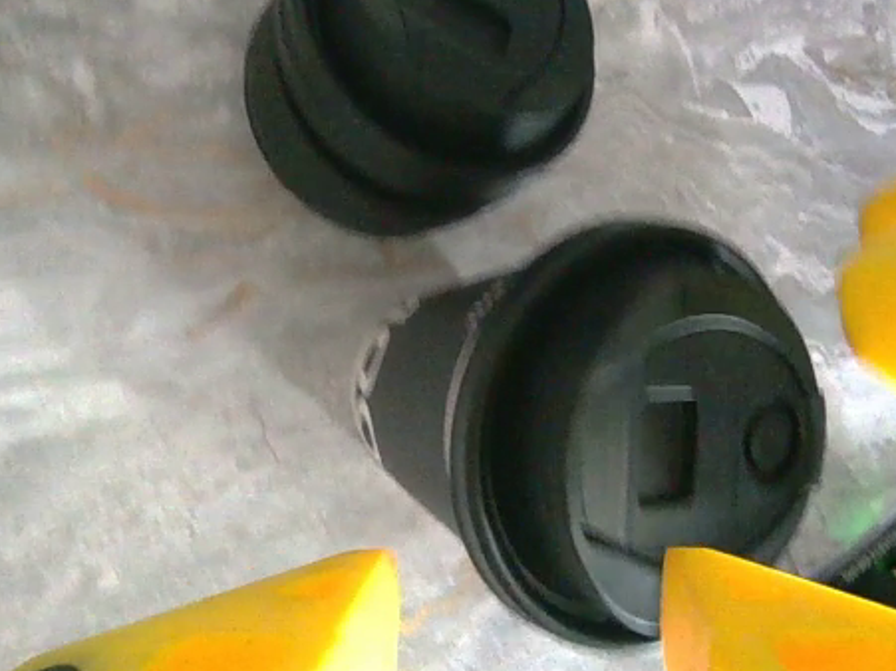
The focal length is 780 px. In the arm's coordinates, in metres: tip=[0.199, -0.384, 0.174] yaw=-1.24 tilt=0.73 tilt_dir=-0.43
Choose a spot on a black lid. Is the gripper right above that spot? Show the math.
Black lid: at (426, 56)
Spot straight below the gripper: (248, 447)
Gap right in the picture ≈ 0.023 m
Gap up in the picture ≈ 0.098 m
Picture right, in the arm's axes = (cos(yaw), sin(yaw)) = (cos(-1.24), sin(-1.24)) = (0.325, -0.946)
Picture up, in the arm's axes = (-sin(yaw), cos(yaw)) = (0.946, 0.325)
Move = gap right * picture right + gap up * picture up = 0.023 * (0.325, -0.946) + 0.098 * (0.946, 0.325) = (0.100, 0.010) m
New position = tip + move = (0.199, -0.384) + (0.100, 0.010) = (0.299, -0.374) m
Distance to move = sqrt(0.100^2 + 0.010^2) = 0.100 m
Lined up (within 0.02 m)? 0.100 >= 0.02, so no
